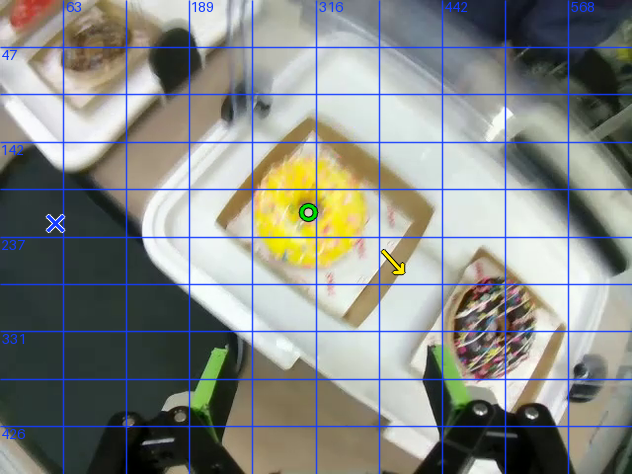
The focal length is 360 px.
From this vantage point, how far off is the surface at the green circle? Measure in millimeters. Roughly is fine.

It's about 284 millimetres away.

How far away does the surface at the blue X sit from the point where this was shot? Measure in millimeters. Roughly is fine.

About 325 millimetres.

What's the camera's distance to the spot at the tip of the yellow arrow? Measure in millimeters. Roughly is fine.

The spot at the tip of the yellow arrow sits about 294 millimetres away.

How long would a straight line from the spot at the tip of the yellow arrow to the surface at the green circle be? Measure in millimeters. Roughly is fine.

It's about 92 millimetres.

